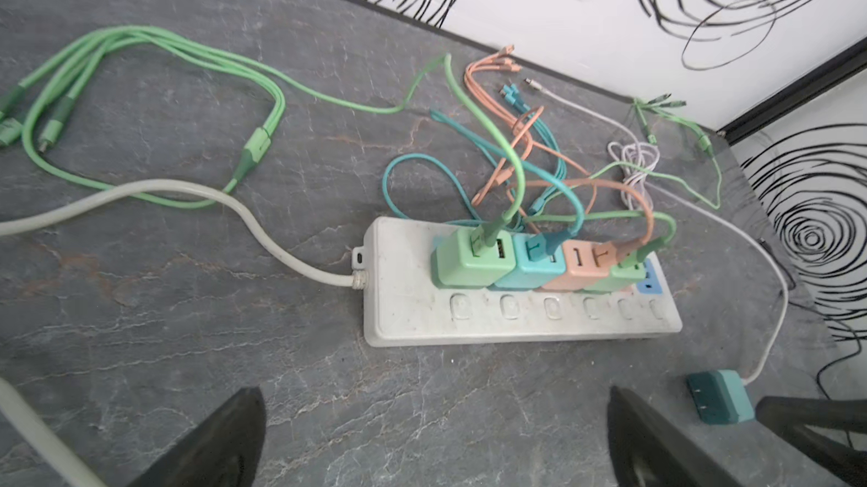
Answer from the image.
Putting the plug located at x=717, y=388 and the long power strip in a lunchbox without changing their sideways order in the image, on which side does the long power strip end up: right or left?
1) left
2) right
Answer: 1)
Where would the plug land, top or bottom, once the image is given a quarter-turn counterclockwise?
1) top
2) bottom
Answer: 1)
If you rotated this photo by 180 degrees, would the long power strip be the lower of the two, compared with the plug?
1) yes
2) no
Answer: 1)
